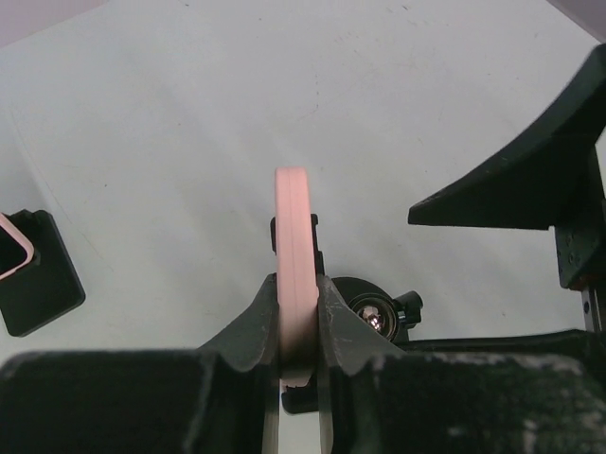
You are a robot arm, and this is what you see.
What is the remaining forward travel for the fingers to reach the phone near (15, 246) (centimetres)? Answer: Around 9.7 centimetres.
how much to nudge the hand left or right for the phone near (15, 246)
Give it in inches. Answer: Left 9.2 inches.
